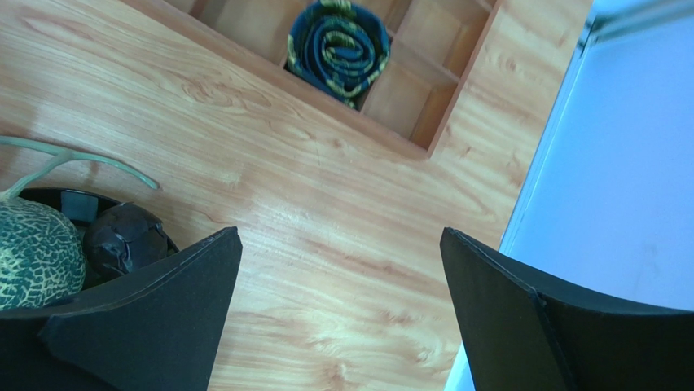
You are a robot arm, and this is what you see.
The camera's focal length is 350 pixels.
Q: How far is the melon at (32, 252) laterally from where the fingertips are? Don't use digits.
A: one hundred eighty-eight millimetres left
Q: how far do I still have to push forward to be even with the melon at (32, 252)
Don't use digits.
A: twenty-five millimetres
